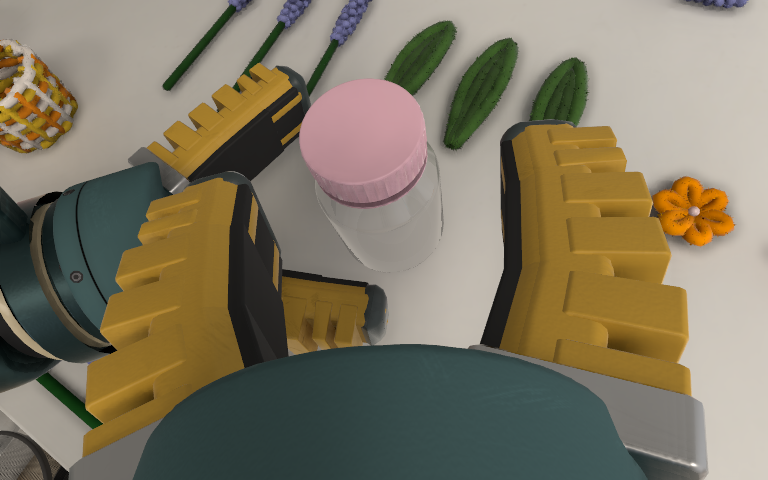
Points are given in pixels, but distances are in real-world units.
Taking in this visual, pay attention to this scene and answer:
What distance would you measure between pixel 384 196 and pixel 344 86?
0.046 m

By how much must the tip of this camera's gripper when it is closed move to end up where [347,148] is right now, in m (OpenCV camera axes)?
(-0.013, -0.028, 0.047)

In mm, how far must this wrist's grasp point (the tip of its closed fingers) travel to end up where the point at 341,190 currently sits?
52

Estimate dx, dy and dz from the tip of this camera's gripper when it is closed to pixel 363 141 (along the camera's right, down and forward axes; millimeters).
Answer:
(-7, -30, 47)

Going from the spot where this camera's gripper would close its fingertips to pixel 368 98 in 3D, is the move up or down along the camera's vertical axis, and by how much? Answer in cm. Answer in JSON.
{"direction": "up", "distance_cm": 4.8}

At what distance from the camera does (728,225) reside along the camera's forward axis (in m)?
0.211

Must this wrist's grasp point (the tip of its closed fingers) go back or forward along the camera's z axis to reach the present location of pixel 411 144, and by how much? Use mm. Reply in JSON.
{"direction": "forward", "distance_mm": 43}

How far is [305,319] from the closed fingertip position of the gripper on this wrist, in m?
0.061

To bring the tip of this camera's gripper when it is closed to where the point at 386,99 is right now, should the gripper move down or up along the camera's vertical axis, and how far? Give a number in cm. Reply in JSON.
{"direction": "up", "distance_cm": 4.7}

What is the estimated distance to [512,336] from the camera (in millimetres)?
66

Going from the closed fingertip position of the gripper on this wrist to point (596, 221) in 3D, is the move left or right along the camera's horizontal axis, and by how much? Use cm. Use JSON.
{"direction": "right", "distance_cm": 3.8}

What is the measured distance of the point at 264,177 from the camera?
0.909 ft

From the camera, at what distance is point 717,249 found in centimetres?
22.0

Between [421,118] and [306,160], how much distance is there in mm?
45

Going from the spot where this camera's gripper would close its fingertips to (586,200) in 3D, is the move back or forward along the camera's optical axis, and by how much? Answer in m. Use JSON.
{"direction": "back", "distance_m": 0.035}

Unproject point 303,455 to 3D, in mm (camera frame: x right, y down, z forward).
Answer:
(-7, 19, 39)

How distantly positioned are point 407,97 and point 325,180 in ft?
0.145

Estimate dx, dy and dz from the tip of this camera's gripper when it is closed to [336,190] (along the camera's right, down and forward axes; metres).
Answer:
(-0.017, -0.012, 0.048)

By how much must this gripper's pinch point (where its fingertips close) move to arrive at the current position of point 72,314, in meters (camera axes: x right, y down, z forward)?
(-0.110, 0.032, 0.042)

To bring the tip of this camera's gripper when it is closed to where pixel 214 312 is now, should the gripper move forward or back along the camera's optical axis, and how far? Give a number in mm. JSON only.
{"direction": "back", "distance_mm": 38}
